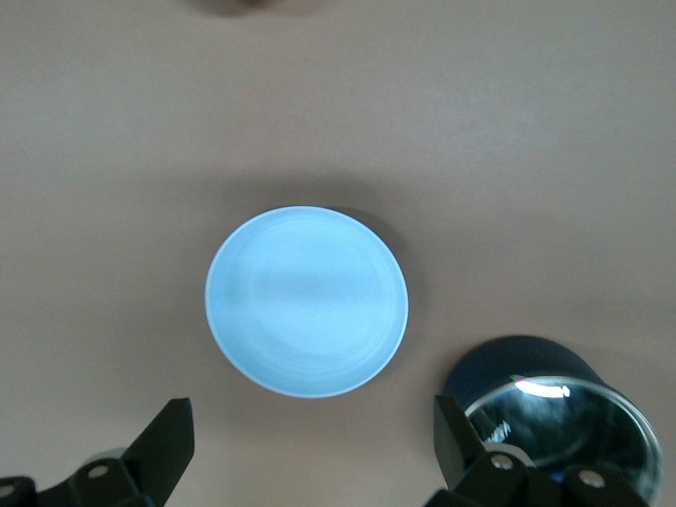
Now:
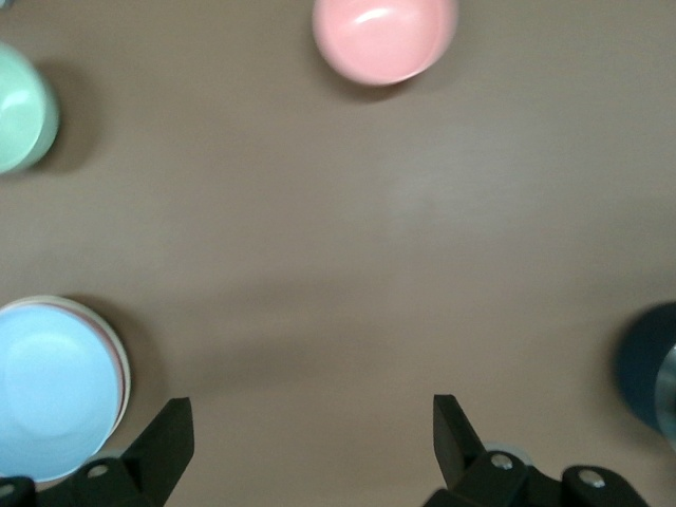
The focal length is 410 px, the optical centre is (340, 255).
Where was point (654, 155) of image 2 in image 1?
[558, 156]
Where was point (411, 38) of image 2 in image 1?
out of view
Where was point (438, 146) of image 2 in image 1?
[292, 89]
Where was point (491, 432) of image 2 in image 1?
[299, 420]
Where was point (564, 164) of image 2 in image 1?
[442, 143]
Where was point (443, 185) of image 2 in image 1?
[289, 139]
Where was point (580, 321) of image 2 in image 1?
[418, 332]
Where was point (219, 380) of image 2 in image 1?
[31, 303]
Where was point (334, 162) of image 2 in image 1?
[167, 85]
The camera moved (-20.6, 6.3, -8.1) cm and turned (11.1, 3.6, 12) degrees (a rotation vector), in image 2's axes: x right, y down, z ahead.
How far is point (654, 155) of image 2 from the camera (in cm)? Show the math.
Same point in image 1: (558, 156)
Lens distortion: small
Without the rotation = (558, 156) rotated by (-11.1, -3.6, -12) degrees = (504, 201)
Shift in x = 504 - 654 = -150 px
Pixels from centre = 504 - 340 = 164 px
Depth = (focal length * move right - pixels from centre * move ahead) / shift = (410 * (-20.6) - 164 * (-8.1)) / (-150) = (-8446 - (-1328.4)) / (-150) = -7117.6 / (-150) = 47.5 cm
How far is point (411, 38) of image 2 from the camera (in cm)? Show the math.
Same point in image 1: out of view, so can't triangulate
Depth by eye ~ 45.3 cm
